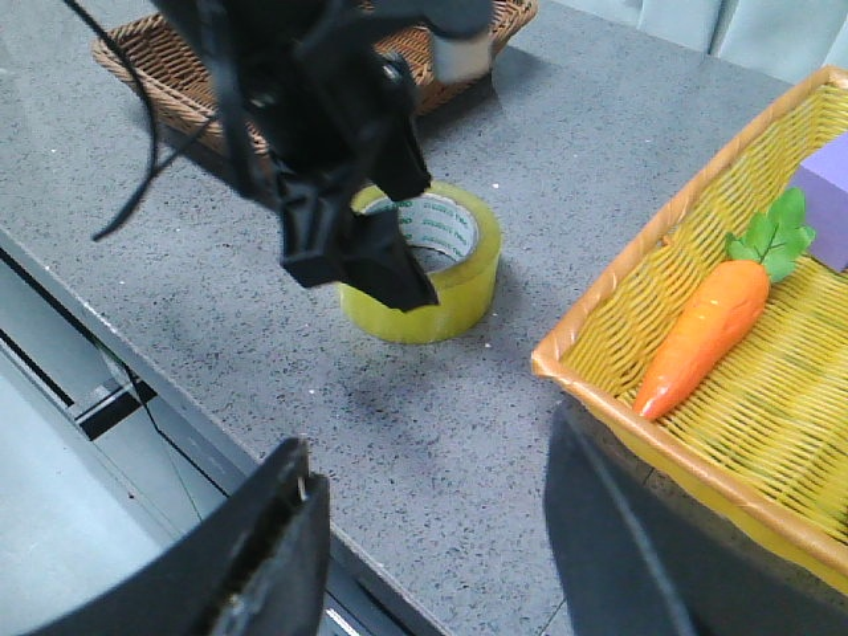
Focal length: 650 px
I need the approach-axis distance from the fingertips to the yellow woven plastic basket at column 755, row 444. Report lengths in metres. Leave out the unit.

0.216

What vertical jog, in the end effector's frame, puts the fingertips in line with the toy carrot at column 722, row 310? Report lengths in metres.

0.069 down

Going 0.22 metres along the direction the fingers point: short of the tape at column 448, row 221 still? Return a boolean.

true

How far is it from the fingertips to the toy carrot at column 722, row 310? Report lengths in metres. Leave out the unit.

0.321

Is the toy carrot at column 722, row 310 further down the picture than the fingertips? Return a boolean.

false

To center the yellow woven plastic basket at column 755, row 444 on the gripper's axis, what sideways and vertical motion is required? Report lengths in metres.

0.180 right, 0.129 down

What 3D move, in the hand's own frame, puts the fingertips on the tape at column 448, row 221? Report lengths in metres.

0.014 right, 0.035 down, 0.345 forward

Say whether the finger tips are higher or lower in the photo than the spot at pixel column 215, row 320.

lower

